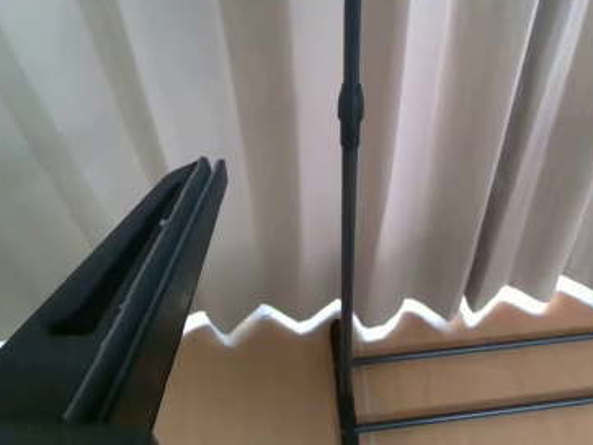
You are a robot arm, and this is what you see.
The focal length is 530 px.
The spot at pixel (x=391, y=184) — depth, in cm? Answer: 102.6 centimeters
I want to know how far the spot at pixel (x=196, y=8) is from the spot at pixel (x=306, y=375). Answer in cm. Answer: 89.1 centimeters
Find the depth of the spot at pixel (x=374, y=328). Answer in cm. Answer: 139.6 centimeters
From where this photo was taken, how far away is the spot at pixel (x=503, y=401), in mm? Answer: 1242 millimeters
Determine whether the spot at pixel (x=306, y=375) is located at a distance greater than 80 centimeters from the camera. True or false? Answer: true
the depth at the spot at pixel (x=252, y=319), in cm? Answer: 146.5 centimeters
